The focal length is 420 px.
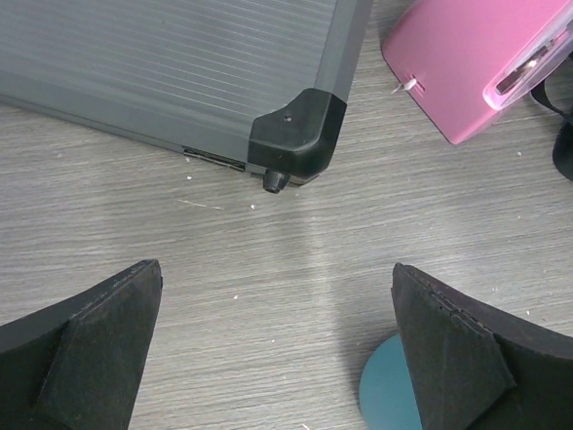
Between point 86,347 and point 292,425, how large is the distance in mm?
281

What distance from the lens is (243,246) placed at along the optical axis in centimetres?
33.8

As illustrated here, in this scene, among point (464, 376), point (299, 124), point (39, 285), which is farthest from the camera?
point (39, 285)

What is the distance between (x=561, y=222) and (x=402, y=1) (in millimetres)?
228

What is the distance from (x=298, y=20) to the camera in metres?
0.245

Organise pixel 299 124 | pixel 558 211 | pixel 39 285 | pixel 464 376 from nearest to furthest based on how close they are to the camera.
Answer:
pixel 464 376
pixel 299 124
pixel 39 285
pixel 558 211

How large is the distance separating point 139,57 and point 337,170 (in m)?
0.172

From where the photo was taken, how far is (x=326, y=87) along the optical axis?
0.802 feet

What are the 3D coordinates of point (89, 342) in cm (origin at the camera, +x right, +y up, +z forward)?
(-4.5, -2.9, 9.4)

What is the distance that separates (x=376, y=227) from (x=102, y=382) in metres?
0.271

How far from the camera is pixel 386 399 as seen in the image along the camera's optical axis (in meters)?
0.313

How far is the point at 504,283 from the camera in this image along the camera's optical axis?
0.346 meters

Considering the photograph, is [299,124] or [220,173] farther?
[220,173]

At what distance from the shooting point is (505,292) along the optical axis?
1.132 feet

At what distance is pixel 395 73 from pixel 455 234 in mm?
141

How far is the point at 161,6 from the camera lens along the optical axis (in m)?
0.243

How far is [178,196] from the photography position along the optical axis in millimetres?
338

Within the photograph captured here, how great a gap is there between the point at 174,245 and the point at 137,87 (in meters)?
0.136

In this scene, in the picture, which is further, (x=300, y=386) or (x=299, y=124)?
(x=300, y=386)

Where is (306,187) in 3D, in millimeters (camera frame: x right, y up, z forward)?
(16, 22, 343)

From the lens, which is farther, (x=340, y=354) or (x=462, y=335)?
(x=340, y=354)

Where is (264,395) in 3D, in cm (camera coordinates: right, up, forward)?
(-1.7, -14.3, 33.3)

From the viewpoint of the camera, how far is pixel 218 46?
0.243 meters
